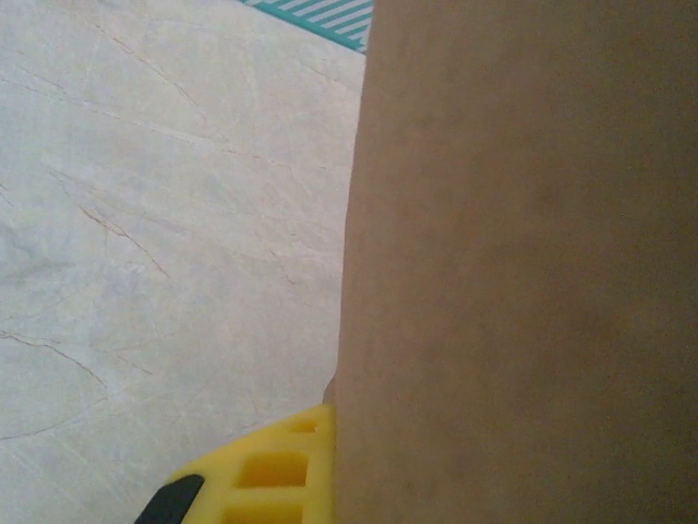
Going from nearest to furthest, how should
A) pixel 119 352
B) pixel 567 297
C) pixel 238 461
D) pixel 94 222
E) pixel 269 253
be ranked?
pixel 567 297 → pixel 238 461 → pixel 119 352 → pixel 94 222 → pixel 269 253

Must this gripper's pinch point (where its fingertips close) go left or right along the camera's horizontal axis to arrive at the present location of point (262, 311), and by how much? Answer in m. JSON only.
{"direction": "left", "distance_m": 0.041}

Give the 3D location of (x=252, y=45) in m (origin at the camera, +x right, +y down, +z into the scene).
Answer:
(-0.064, -0.155, 0.303)

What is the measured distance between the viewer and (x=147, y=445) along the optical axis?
0.169 meters

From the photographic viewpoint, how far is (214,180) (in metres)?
0.238

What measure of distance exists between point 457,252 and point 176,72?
26.4 centimetres

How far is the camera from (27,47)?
0.228 metres

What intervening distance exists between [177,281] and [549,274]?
0.615ft

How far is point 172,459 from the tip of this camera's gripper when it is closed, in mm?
112

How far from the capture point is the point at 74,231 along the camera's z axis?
0.639 feet

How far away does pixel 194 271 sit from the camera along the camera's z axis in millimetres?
210

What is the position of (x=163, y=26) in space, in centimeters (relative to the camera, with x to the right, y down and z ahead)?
(-11.7, -15.4, 27.6)

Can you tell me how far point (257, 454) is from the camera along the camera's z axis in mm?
70

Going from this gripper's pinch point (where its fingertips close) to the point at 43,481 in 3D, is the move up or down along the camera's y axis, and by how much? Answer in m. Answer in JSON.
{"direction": "down", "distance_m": 0.043}

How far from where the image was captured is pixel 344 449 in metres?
0.071

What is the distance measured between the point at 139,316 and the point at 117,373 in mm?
26

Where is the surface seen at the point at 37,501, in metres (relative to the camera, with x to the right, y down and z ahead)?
(-0.107, 0.083, 0.148)

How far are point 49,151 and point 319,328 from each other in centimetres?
15.9

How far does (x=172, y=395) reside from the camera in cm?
18.1

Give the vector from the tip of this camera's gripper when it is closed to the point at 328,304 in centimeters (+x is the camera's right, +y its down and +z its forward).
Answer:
(-0.8, -1.3, 13.9)

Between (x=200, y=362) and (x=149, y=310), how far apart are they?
0.033 meters

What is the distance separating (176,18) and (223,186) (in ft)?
0.449

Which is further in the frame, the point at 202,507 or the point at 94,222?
the point at 94,222

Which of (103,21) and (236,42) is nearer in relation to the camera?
(103,21)

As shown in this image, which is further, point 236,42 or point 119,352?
point 236,42

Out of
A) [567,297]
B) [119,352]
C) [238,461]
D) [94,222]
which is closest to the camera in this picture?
[567,297]

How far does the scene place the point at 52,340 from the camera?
0.172m
